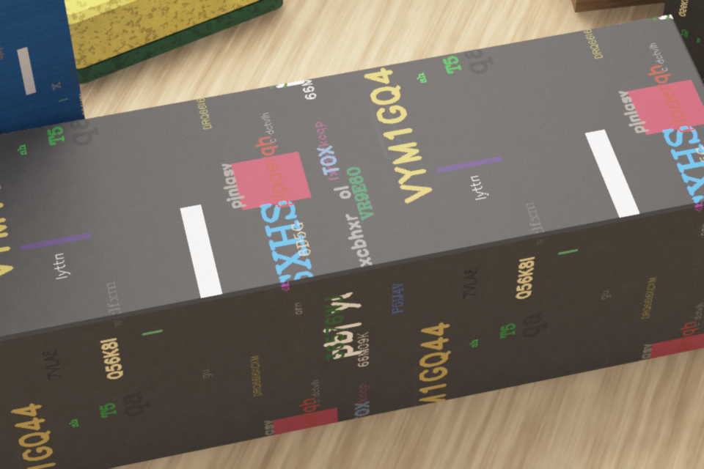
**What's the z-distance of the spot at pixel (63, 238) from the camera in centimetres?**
approx. 48.7 cm

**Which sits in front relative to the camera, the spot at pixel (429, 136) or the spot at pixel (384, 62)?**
the spot at pixel (429, 136)

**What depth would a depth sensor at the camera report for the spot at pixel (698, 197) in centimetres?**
approx. 49.3 cm

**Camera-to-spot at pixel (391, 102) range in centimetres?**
approx. 51.4 cm

